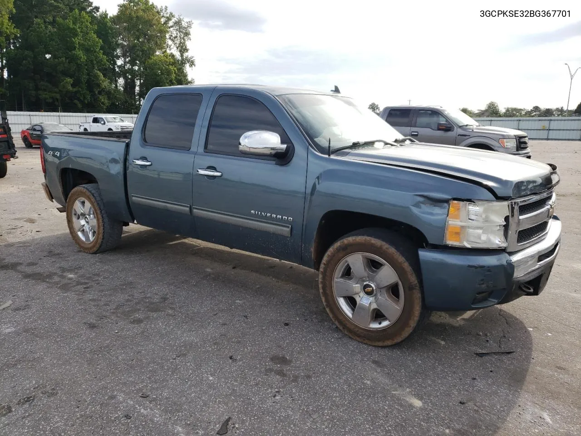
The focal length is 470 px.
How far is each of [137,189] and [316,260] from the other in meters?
2.18

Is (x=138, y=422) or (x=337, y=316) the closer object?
(x=138, y=422)

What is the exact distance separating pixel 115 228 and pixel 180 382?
116 inches

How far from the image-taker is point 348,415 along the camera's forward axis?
2.60m

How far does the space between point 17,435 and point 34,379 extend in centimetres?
56

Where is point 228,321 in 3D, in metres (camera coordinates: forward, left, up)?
(3.76, 0.49, -0.83)

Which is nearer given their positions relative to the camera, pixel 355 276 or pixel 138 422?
pixel 138 422

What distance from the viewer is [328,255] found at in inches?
138

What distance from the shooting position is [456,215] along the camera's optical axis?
2908 mm

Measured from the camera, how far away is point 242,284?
15.1 ft

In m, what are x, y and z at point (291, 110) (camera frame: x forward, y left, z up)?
(3.83, -0.01, 0.88)

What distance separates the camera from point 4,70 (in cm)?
5403

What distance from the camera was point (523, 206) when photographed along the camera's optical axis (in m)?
3.10

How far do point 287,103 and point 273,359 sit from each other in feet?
6.69

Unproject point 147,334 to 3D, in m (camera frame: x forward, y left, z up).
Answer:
(3.53, 1.07, -0.87)

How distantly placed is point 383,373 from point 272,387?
28.9 inches

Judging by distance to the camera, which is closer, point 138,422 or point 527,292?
point 138,422

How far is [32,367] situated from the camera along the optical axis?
307cm

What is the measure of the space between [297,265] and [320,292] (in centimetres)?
166

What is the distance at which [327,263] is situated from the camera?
11.5ft

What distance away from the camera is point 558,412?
2.65m
